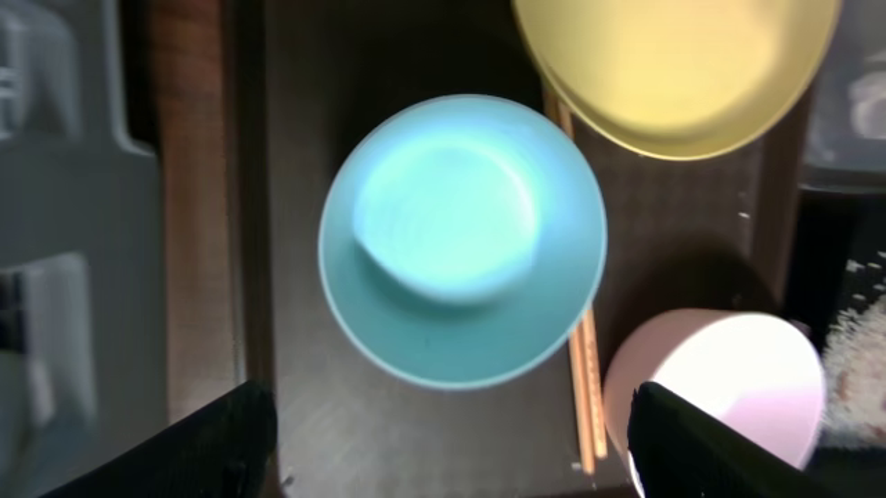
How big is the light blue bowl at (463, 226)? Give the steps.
Actual span ~ 12.3 cm
Edge pixels: (462, 96), (462, 388)
Apparent span = 388 - 96 = 292 px
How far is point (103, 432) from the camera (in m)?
0.163
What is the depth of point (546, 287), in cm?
21.5
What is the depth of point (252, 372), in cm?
21.6
